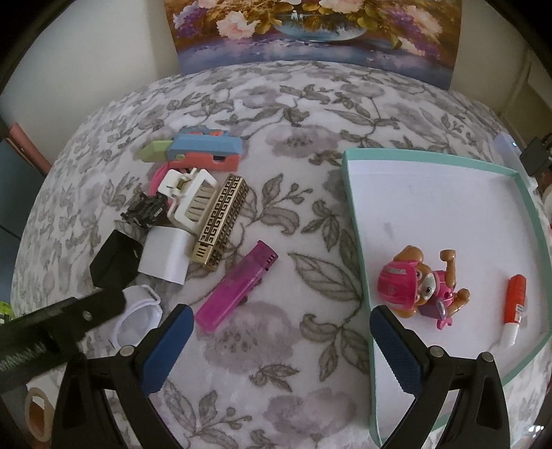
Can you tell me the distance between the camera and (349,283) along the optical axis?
15.1cm

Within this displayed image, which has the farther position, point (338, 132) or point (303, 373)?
point (338, 132)

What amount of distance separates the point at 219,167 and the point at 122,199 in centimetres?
14.3

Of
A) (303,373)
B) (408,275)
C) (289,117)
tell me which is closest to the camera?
(408,275)

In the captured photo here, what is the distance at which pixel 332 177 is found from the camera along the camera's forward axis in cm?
18.6

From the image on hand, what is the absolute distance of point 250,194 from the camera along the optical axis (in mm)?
187

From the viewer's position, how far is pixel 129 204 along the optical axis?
20.5 cm

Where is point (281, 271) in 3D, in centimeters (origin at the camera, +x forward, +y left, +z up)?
(16.0, -0.1, -2.2)

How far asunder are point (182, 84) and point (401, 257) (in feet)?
1.57

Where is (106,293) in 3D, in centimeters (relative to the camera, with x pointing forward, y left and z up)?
(9.5, 10.6, -3.1)

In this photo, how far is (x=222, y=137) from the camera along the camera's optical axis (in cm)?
16.6

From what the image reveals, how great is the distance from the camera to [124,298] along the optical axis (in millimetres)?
109

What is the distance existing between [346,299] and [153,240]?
15.9cm

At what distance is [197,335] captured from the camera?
147 mm

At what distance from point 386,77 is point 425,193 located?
27.4 cm

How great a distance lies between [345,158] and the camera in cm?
15.3

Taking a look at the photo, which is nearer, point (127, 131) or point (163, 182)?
point (163, 182)

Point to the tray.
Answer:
[352,192]
